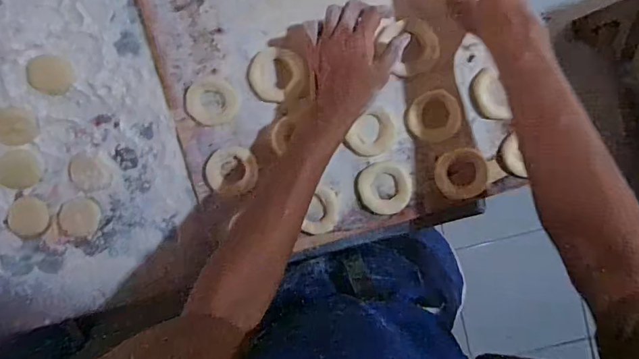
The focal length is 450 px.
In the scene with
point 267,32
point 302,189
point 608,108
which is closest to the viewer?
point 302,189

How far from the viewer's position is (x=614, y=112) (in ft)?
4.200

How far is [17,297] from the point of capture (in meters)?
0.595

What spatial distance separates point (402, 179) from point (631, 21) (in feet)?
3.301

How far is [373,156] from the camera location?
1.808 ft

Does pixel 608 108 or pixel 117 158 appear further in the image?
pixel 608 108

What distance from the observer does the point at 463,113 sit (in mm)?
545

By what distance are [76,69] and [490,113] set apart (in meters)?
0.506

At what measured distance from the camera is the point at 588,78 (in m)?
1.316

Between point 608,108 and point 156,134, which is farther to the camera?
point 608,108

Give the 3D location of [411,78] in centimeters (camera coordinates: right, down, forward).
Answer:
(11.0, -12.0, 53.9)

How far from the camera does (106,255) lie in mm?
584

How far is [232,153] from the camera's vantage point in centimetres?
55.3

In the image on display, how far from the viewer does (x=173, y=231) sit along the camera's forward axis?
57.4 centimetres

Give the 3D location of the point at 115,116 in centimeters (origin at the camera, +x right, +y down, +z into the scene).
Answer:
(-25.5, -7.9, 56.7)

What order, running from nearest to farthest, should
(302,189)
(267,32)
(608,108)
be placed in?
(302,189) < (267,32) < (608,108)

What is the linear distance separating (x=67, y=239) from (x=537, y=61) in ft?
1.884

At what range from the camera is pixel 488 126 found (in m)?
0.545

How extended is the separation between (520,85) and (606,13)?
1.017 metres

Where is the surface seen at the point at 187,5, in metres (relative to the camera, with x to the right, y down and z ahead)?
(-0.159, -0.210, 0.545)

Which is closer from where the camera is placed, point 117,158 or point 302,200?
point 302,200

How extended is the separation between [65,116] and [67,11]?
0.127 meters

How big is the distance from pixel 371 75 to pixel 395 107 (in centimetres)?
7.9
